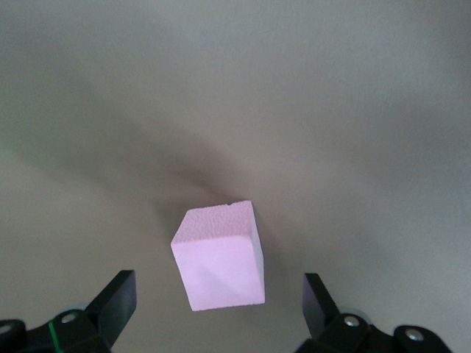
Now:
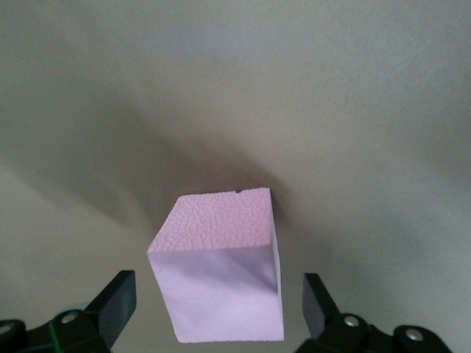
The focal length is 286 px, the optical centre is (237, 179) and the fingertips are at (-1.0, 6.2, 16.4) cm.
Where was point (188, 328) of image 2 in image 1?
[199, 299]
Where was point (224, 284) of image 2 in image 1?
[222, 264]
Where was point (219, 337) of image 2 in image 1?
[221, 305]
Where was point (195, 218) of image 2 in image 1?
[200, 222]
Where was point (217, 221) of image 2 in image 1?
[215, 223]
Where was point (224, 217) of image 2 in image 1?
[220, 220]
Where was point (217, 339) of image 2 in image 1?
[219, 306]
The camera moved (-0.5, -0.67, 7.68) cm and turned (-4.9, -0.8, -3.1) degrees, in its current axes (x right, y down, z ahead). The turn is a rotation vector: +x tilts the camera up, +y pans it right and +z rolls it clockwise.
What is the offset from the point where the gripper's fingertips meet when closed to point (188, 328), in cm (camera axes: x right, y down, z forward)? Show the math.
Same point in image 1: (199, 299)
Lens distortion: small
Corrected for the turn = (199, 299) rotated by (4.9, 0.8, 3.1) degrees = (199, 269)
Disparity in y = 269 - 328 = -59 px
Pixels from centre = 269 - 179 = 90 px
Depth = (focal length · move down - pixels from centre · move ahead) / disparity = (286 · (-0.67) - 90 · 7.68) / (-59) = (-191.62 - 691.2) / (-59) = -882.82 / (-59) = 15.0 cm
Right of the camera = (x - centre x) · depth / focal length = (188 - 237) · 15.0 / 286 = -2.6 cm
Down from the camera = (y - centre y) · depth / focal length = (328 - 179) · 15.0 / 286 = 7.8 cm
From the fingertips = (right, down, depth) - fingertips = (-2.6, 7.8, 15.0) - (-1.0, 6.2, 16.4) = (-1.6, 1.6, -1.4) cm
Would closing now pinch that exact spot? maybe
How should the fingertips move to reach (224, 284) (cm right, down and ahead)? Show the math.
Same point in image 1: (222, 264)
Lens distortion: small
Corrected for the turn = (222, 264) rotated by (4.9, 0.8, 3.1) degrees = (222, 237)
Disparity in y = 237 - 284 = -47 px
Pixels from centre = 237 - 179 = 58 px
Depth = (focal length · move down - pixels from centre · move ahead) / disparity = (286 · (-0.67) - 58 · 7.68) / (-47) = (-191.62 - 445.44) / (-47) = -637.06 / (-47) = 13.6 cm
Right of the camera = (x - centre x) · depth / focal length = (224 - 237) · 13.6 / 286 = -0.6 cm
Down from the camera = (y - centre y) · depth / focal length = (284 - 179) · 13.6 / 286 = 5.0 cm
From the fingertips = (right, down, depth) - fingertips = (-0.6, 5.0, 13.6) - (-1.0, 6.2, 16.4) = (0.4, -1.2, -2.8) cm
Would closing now pinch that exact spot? maybe
